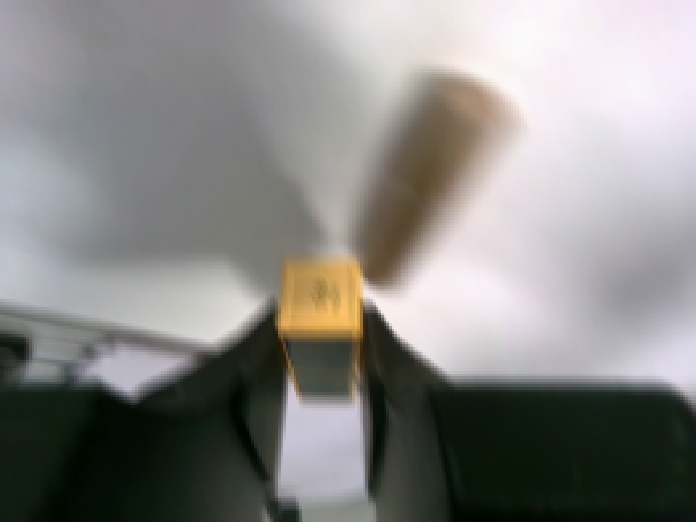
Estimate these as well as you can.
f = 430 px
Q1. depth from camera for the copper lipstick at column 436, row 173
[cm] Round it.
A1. 14cm

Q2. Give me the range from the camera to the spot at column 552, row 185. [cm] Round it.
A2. 16cm

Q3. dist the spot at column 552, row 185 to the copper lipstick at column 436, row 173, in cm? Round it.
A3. 5cm

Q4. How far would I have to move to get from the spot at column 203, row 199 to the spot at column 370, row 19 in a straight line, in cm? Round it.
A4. 7cm

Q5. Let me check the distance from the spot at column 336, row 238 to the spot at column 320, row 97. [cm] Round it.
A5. 6cm

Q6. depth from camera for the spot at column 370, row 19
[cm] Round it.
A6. 10cm

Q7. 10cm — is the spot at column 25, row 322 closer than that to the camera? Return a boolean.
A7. false

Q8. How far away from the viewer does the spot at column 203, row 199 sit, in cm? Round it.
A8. 14cm

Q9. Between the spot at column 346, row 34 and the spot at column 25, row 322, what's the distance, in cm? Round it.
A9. 18cm

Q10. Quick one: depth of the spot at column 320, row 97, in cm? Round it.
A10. 11cm

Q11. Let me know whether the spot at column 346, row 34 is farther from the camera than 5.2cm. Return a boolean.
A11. true

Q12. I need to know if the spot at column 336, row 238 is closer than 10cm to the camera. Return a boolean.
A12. false

